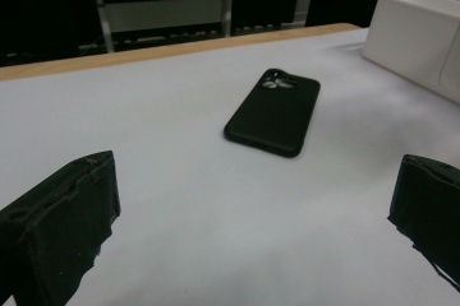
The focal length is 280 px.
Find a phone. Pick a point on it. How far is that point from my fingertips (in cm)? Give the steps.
Where the fingertips would meet: at (252, 171), depth ≈ 11.4 cm
Phone: at (268, 123), depth ≈ 28.3 cm
Forward = object depth − fingertip depth = 28.3 − 11.4 = 16.9 cm
Right of the fingertips ≈ 3.1 cm
Down from the fingertips ≈ -3.9 cm
Distance = √(forward² + right² + down²) = √(16.9² + 3.1² + (-3.9)²) = 17.6 cm
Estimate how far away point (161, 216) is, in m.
0.202
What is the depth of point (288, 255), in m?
0.184
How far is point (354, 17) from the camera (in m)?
1.220
